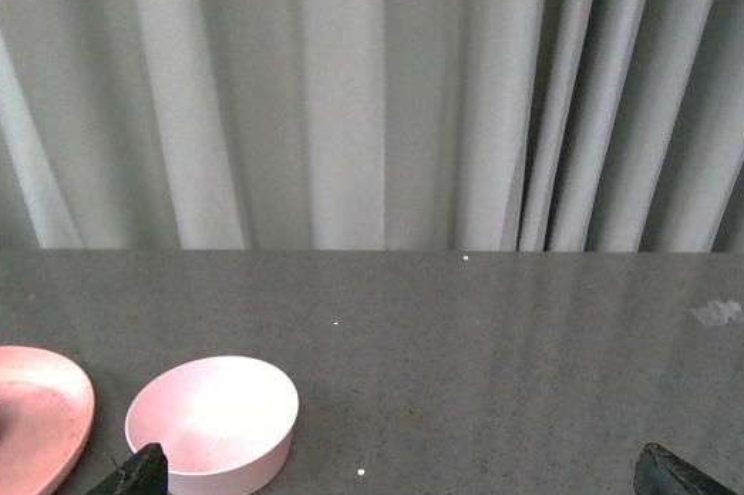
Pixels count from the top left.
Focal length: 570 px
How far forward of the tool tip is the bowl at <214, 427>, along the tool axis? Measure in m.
Something like 0.269 metres.
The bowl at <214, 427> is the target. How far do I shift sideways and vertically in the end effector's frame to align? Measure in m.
You'd move 0.119 metres left and 0.216 metres down.
